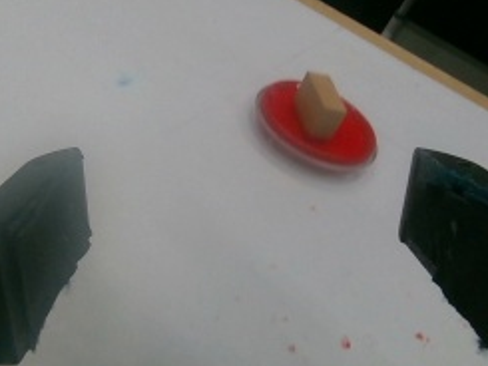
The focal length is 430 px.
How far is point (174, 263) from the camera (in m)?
0.178
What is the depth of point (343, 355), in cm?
17.2
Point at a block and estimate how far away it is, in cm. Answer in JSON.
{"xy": [319, 104], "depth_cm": 23.6}
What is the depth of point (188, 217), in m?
0.198
